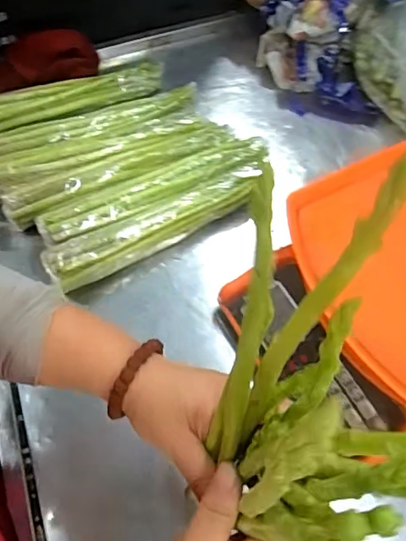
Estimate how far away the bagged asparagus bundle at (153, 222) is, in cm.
63.5
